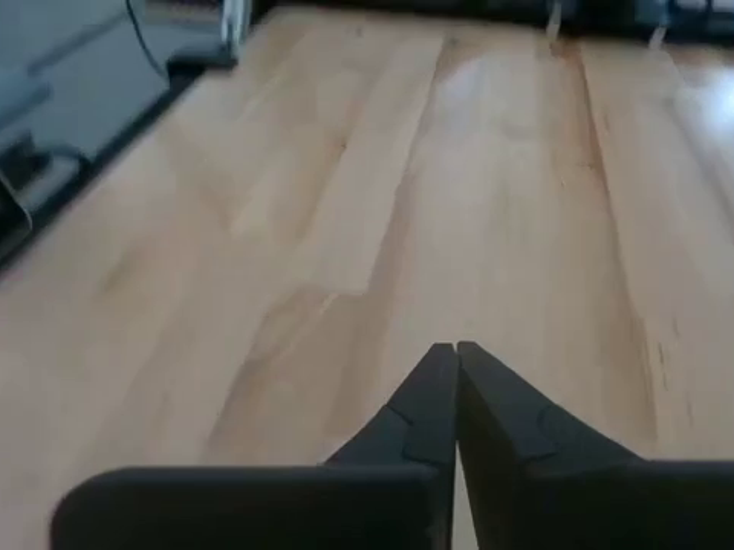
Comparing the surface at x=142, y=26 and the surface at x=279, y=349, the more distant object is the surface at x=142, y=26.
Comparing the surface at x=615, y=448 and the surface at x=413, y=350, the more distant object is the surface at x=413, y=350.
Comparing the surface at x=253, y=419 and the surface at x=728, y=141, the more distant object is the surface at x=728, y=141.
The 3D distance between the surface at x=728, y=141 and the surface at x=615, y=448 comes to 41 centimetres.
Straight-line distance, the surface at x=28, y=491 to the surface at x=142, y=26: 49 centimetres.
The range from the camera to the surface at x=28, y=491 is 20 centimetres.
Measured point to point, the surface at x=253, y=419 and the surface at x=279, y=349 are 4 centimetres apart.
